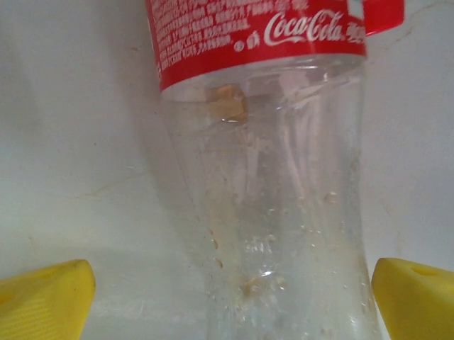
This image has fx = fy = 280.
To bring the label at 201,37 toward the bottle at 289,241, should the gripper drag it leftward in the image?
(A) no
(B) yes
(A) no
To wedge a folded napkin into the gap between the bottle at 289,241 and the label at 201,37, which side of the bottle at 289,241 should it go against, from the camera's view: left or right?
(A) left
(B) right
(A) left
Scanning the photo from top to bottom, do you reach the label at 201,37 after the bottle at 289,241?
(A) yes
(B) no
(B) no
